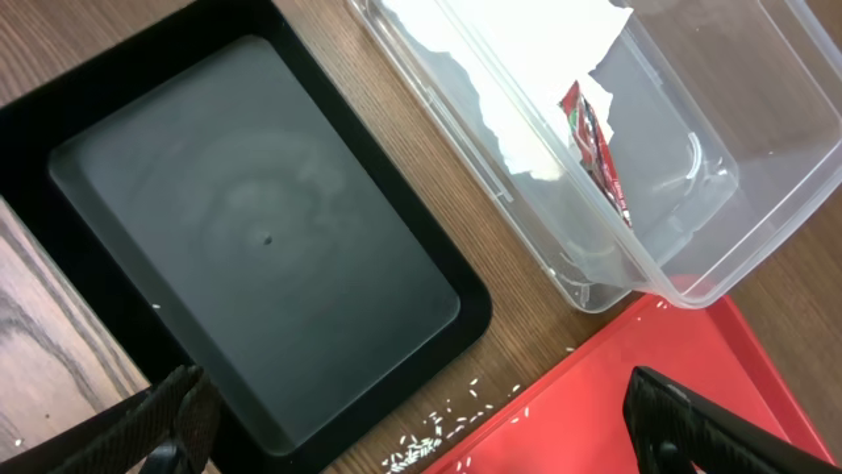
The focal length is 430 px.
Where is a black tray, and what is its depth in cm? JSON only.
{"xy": [250, 245], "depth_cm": 28.8}
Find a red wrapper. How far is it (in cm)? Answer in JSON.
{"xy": [597, 159], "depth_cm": 27.3}
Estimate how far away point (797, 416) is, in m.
0.339
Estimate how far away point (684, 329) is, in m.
0.341
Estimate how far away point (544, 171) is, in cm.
27.4
